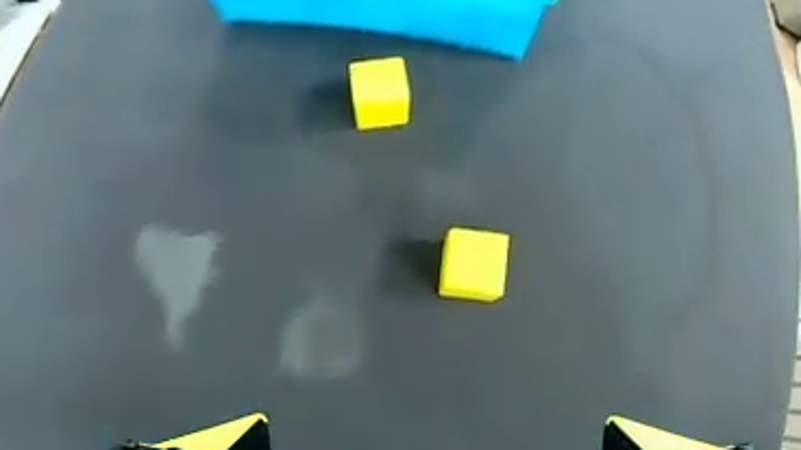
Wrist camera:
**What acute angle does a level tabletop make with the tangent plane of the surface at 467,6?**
86°

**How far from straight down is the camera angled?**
16°

